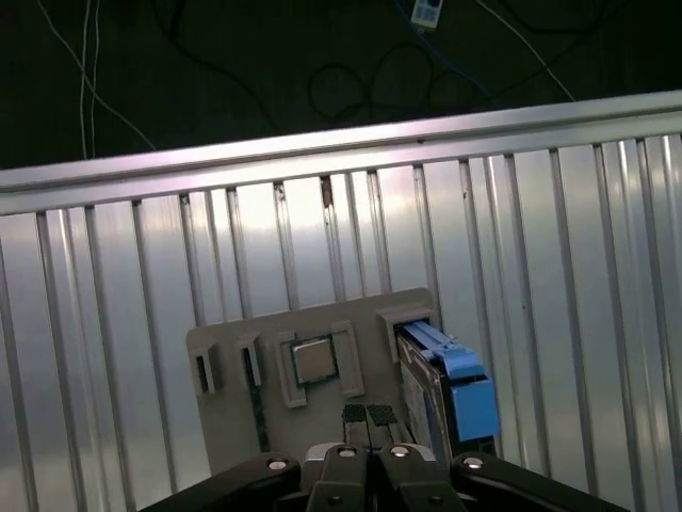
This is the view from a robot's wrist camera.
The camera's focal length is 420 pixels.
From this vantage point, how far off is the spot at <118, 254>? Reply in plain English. Around 35.3 cm.
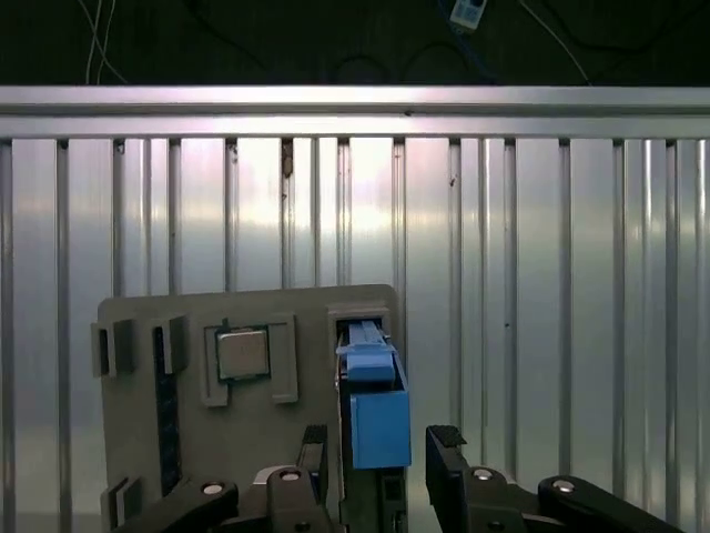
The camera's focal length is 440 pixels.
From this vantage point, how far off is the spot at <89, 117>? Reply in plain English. Around 31.2 cm.
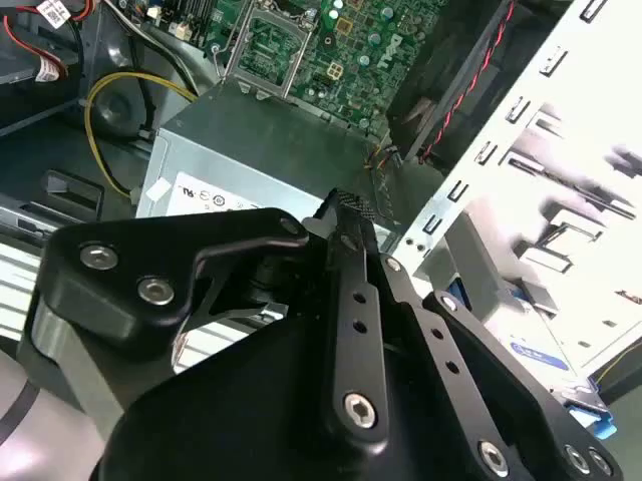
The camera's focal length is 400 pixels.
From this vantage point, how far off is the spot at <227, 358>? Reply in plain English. Around 7.2 cm.
